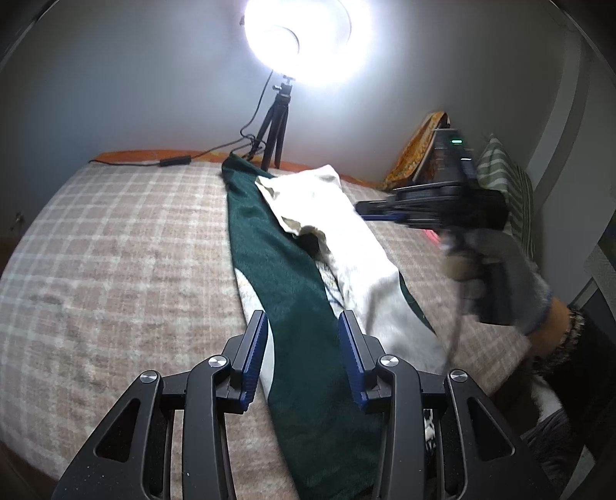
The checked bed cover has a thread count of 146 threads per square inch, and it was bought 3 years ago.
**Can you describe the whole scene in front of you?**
I see a bed with a checked cover, with dark green and white fabric spread across it. A bright light stands on a black tripod at the far end, and cushions lean near the wall on the right. Someone's gloved hand holds a dark gripper-like device on the right, and two dark gripper jaws are at the bottom of my view.

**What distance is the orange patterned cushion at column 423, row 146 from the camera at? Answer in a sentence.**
The z-distance from the camera to the orange patterned cushion at column 423, row 146 is 23.0 in.

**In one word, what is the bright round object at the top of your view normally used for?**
Lighting

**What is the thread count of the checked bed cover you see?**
The checked bed cover has a thread count of 146 threads per square inch.

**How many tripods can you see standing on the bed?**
I can see one tripod.

